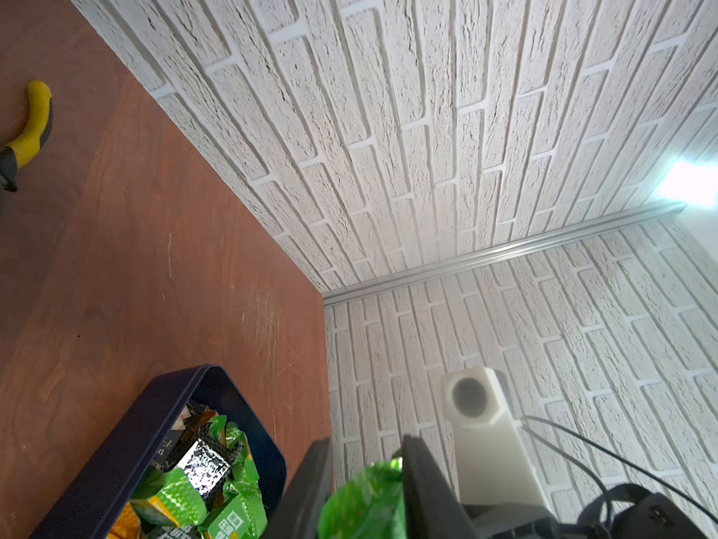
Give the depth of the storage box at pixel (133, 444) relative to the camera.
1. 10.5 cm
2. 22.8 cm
2
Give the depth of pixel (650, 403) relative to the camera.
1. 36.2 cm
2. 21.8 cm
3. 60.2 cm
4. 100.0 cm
3
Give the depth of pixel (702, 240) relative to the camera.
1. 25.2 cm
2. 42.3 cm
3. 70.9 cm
3
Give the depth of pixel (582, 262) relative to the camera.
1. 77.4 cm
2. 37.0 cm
1
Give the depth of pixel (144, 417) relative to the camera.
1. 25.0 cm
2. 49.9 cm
1
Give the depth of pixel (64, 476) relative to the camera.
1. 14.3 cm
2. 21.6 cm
2
